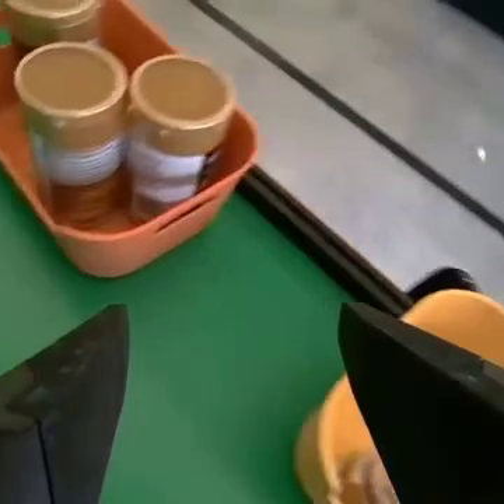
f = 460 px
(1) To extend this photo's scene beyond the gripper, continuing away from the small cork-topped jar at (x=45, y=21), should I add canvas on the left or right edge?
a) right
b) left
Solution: a
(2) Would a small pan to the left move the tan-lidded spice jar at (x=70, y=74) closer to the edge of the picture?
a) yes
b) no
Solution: b
